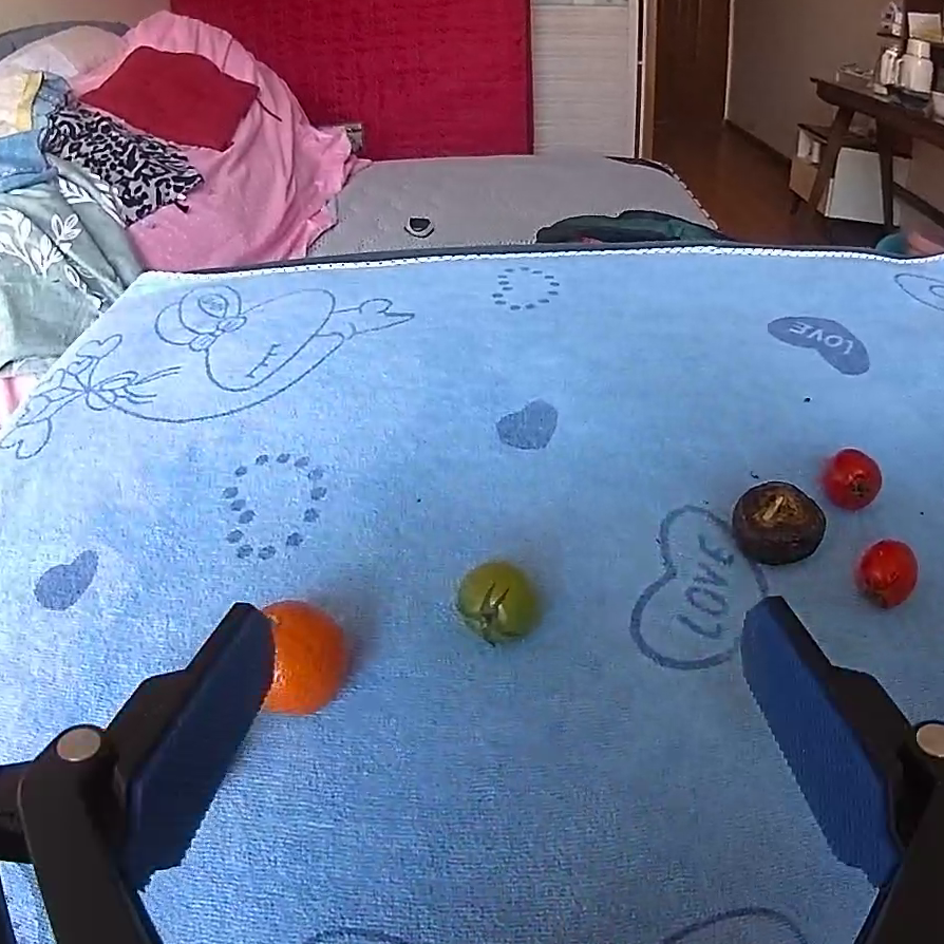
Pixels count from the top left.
From where the picture was taken, the blue towel at (541, 868) is about 159 mm away.
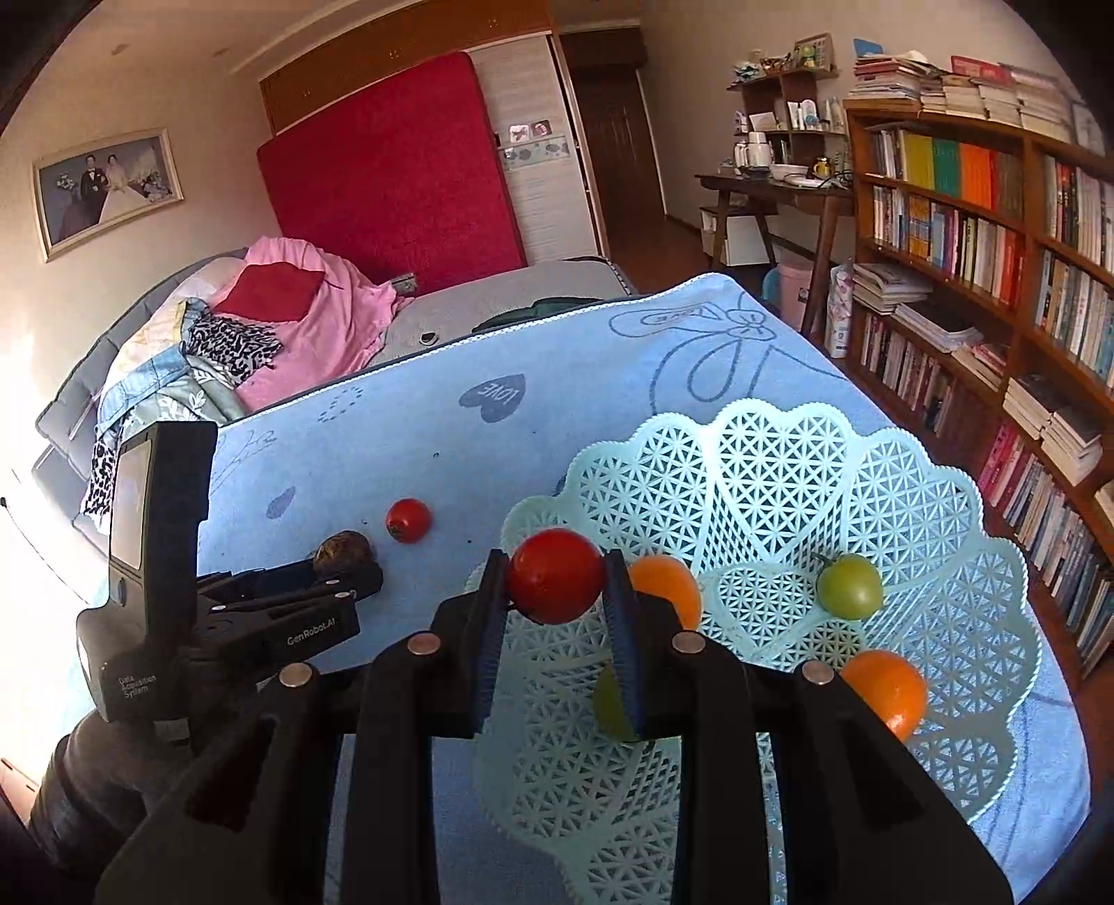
From where the picture was taken, the red tomato at (555, 579) is about 108 mm away.
